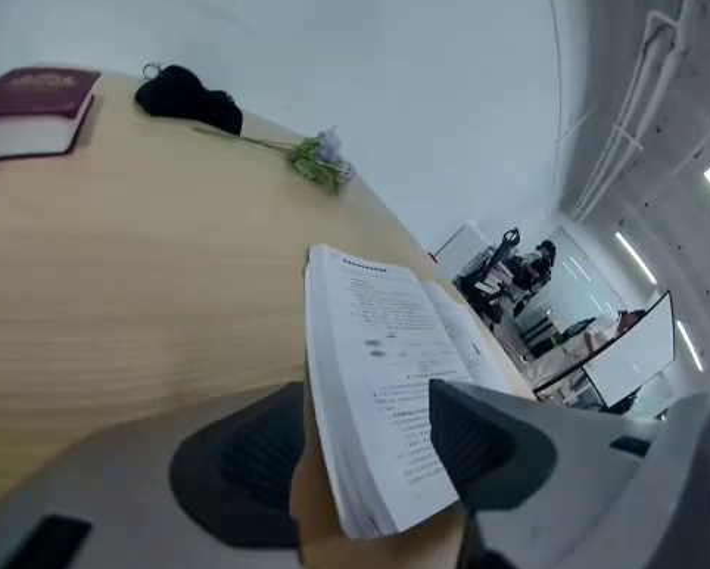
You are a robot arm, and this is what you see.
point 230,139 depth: 13.0 in
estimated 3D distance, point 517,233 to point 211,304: 99.5 in
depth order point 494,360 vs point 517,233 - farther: point 517,233
